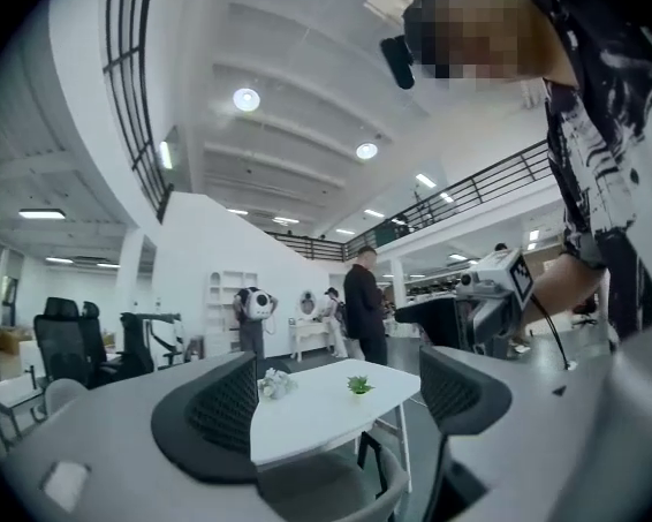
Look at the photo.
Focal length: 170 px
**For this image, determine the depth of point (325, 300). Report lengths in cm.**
Maybe 461.2 cm.

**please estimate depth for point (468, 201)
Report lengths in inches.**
Roughly 130.8 in from the viewpoint.

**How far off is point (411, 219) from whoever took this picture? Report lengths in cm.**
Depth: 510.8 cm.

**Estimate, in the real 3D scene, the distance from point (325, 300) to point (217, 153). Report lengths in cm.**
My estimate is 601.9 cm.

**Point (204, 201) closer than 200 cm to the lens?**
No.

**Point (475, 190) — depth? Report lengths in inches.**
Looks like 119.3 in.

